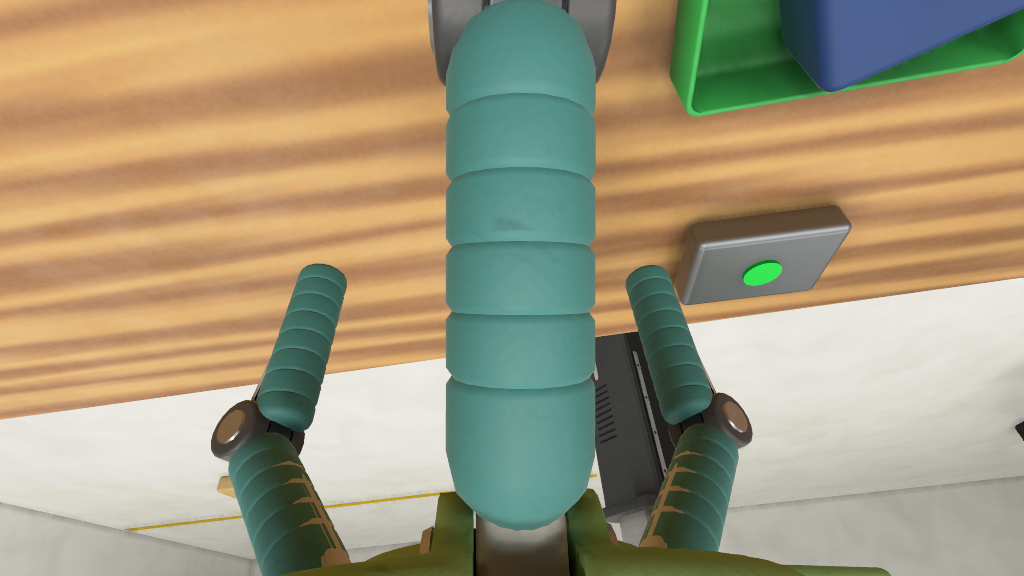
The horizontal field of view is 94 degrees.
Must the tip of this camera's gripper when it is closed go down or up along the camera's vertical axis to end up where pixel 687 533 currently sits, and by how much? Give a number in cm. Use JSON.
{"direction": "down", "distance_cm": 6.9}

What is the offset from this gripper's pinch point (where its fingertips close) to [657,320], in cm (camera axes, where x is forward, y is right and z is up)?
(0.7, 4.7, -3.2)

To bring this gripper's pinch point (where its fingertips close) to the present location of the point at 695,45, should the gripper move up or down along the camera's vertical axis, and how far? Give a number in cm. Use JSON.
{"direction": "up", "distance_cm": 8.5}

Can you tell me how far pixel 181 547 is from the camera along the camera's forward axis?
4.62 meters

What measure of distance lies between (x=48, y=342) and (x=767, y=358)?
2.52m

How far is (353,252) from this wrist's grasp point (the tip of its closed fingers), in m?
0.26

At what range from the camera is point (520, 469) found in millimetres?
38

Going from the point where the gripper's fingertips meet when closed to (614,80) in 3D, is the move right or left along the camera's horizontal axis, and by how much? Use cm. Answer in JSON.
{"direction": "right", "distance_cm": 6.1}

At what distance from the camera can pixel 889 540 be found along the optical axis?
4.75 metres

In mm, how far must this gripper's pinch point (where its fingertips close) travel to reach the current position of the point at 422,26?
152

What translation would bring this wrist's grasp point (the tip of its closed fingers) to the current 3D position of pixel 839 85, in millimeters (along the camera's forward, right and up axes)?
(84, 150, 67)

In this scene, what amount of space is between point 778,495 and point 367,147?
5.73 meters

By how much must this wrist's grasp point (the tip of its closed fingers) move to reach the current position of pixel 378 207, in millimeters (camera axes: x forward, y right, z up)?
(195, -85, 31)

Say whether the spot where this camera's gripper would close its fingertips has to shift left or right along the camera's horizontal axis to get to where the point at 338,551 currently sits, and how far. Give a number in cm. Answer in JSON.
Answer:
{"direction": "left", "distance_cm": 2.6}

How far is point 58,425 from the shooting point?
235.0 cm

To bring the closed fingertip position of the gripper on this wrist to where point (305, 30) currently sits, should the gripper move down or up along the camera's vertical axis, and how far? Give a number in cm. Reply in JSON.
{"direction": "up", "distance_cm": 10.1}

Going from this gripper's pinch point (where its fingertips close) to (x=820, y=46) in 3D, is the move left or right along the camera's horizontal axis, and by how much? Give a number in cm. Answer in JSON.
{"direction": "right", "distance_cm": 13.5}

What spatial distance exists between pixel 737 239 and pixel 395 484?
145.37 inches

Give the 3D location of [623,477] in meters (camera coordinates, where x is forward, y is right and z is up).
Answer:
(0.732, 0.170, -0.289)

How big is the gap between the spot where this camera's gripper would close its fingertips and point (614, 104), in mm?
179
